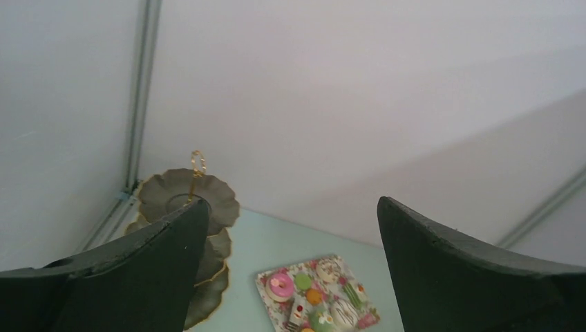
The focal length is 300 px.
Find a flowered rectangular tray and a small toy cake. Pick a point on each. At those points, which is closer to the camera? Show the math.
Flowered rectangular tray: at (338, 287), depth: about 81.3 cm
Small toy cake: at (279, 287), depth: about 71.7 cm
Comparison: 71.7 < 81.3
Answer: small toy cake
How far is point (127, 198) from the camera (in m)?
0.811
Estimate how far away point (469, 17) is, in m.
0.610
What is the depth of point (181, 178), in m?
0.546
